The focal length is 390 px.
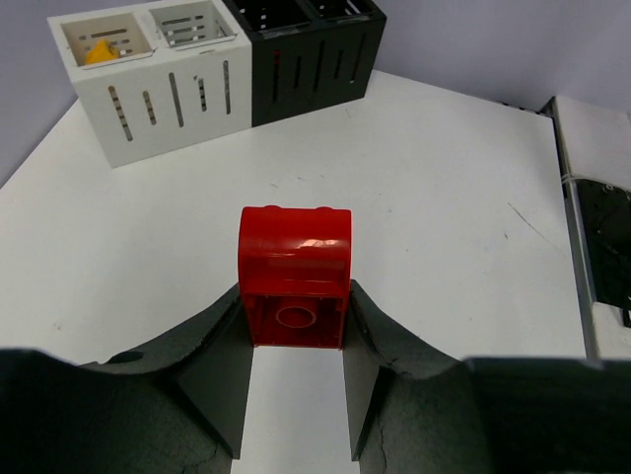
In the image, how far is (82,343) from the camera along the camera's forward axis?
1.205 ft

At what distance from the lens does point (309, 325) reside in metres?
0.133

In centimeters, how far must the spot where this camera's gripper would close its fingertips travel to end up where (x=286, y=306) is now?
2.4

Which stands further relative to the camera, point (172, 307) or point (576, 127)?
point (576, 127)

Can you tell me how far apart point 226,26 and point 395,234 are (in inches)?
12.50

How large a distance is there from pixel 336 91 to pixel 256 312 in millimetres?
494

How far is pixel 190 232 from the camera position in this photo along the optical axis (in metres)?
0.443

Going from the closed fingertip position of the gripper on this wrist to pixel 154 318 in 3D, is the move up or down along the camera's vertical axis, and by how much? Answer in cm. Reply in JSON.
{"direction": "down", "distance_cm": 6.2}

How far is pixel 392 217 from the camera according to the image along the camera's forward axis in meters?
0.493

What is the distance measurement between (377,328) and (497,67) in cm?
69.5

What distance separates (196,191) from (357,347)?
423 mm

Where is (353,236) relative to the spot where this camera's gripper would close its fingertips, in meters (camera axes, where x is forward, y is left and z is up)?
(0.321, -0.054, 0.021)

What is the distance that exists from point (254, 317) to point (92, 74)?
0.361 metres

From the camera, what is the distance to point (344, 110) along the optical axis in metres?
0.583

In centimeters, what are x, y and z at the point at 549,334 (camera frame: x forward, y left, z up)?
(44.2, -27.2, -10.9)

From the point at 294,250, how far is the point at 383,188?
0.422 metres

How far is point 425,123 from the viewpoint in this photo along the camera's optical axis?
1.943 feet

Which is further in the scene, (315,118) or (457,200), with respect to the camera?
(315,118)

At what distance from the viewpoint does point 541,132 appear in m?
0.623

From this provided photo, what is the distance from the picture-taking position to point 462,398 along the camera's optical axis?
0.036m

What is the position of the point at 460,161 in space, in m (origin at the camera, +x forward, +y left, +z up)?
(0.562, -0.214, 0.114)

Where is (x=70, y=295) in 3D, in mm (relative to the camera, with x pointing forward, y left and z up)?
(388, 247, -57)

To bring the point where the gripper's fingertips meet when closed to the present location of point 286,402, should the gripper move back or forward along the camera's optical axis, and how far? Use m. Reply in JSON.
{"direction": "forward", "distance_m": 0.217}

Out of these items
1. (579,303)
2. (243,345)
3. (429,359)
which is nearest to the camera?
(429,359)

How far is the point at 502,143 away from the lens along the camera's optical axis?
0.595 metres

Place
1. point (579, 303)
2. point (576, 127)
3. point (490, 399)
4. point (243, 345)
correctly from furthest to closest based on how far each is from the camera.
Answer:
point (576, 127) → point (579, 303) → point (243, 345) → point (490, 399)
